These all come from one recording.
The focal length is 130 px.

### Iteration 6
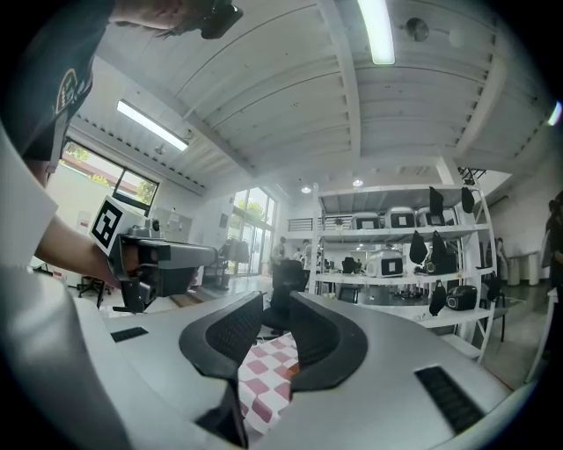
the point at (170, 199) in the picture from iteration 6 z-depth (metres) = 2.56
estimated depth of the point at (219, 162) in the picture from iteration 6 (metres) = 2.32

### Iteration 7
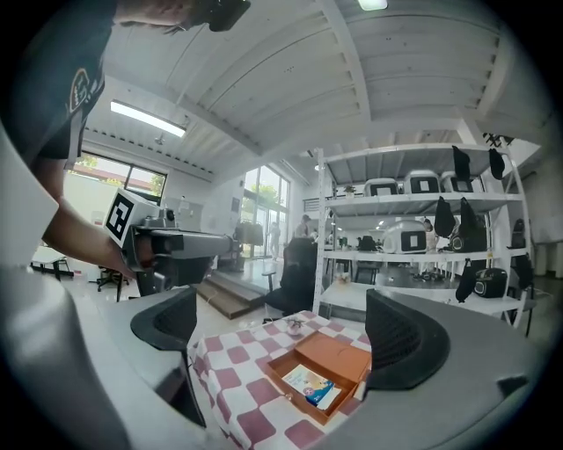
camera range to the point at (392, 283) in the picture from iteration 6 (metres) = 0.82
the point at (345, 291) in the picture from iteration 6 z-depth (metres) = 2.52
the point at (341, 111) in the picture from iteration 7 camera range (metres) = 1.40
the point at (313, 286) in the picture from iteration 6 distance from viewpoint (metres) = 1.12
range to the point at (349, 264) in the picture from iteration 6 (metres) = 3.62
